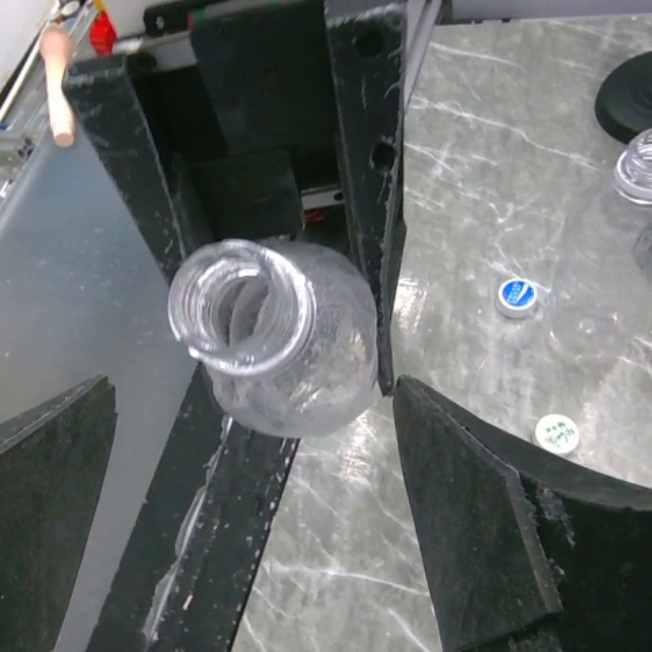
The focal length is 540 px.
Prompt: With x increasing toward the image's left edge, which of the bottle near (276,313) or the white cap near (556,433) has the larger x?
Response: The bottle

Prompt: Would the white cap near (556,433) be in the half of this photo touching the neighbouring image if the neighbour went on the right?
Response: Yes

Prompt: If a scanner read this picture from top to bottom, which of the white cap near (556,433) or the bottle near (276,313) would get scanned last?
Response: The white cap

